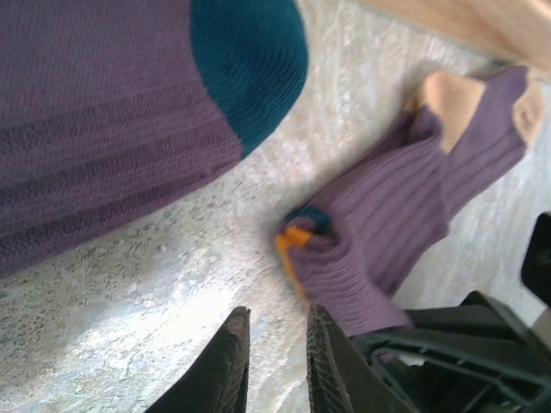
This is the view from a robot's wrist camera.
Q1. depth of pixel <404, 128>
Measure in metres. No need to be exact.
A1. 0.19 m.

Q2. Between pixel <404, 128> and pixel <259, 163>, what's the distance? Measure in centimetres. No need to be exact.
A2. 10 cm.

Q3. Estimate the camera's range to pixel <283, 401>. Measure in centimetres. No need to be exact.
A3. 16 cm.

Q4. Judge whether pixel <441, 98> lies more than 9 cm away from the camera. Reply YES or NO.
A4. YES.

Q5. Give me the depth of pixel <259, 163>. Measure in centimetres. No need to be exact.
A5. 14 cm.

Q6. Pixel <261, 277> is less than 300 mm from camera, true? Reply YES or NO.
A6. YES.

